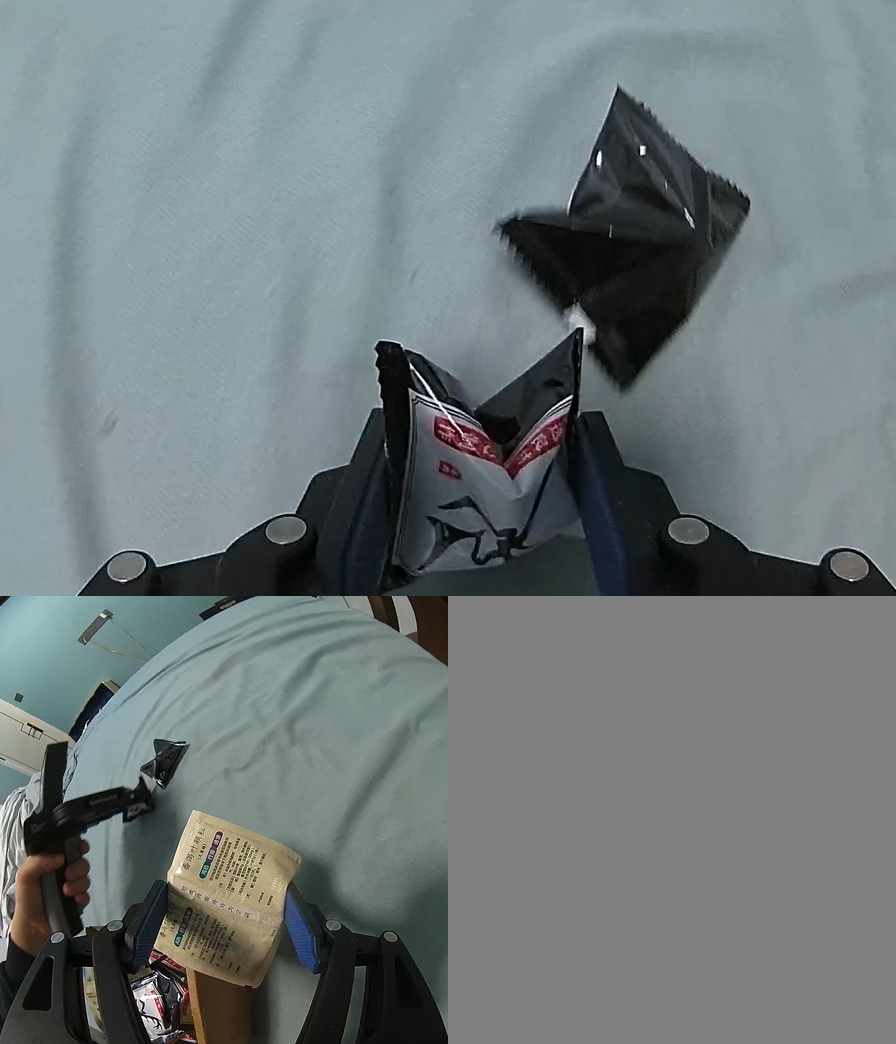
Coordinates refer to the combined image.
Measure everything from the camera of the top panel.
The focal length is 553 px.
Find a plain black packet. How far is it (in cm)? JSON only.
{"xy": [639, 256], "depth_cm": 13.2}
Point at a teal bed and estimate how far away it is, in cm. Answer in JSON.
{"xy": [229, 78], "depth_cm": 15.2}
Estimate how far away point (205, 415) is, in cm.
12.3
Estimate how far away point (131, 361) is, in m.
0.123
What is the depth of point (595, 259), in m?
0.134
